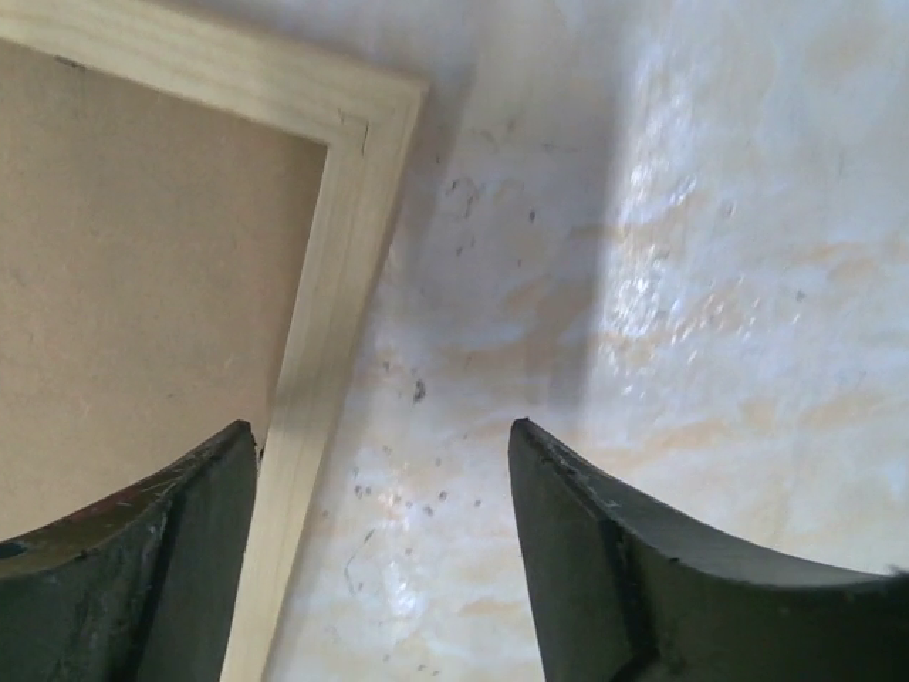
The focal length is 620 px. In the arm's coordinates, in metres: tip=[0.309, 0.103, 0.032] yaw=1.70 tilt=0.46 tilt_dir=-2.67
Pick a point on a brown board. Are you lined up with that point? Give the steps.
Brown board: pixel (54, 220)
Where the gripper would land: (395, 393)
Offset right in the picture ≈ -0.085 m
Offset up in the picture ≈ 0.044 m
Picture right, in the arm's axes = (cos(yaw), sin(yaw)) = (cos(1.70), sin(1.70)) = (-0.129, 0.992)
Picture up, in the arm's axes = (-sin(yaw), cos(yaw)) = (-0.992, -0.129)
Move = offset right × picture right + offset up × picture up = -0.085 × (-0.129, 0.992) + 0.044 × (-0.992, -0.129) = (-0.033, -0.090) m
Goal = tip + move = (0.309, 0.103) + (-0.033, -0.090) = (0.276, 0.013) m
Length of the move = √((-0.033)² + (-0.090)²) = 0.096 m
Lined up (within 0.02 m)? 0.096 ≥ 0.02, so no
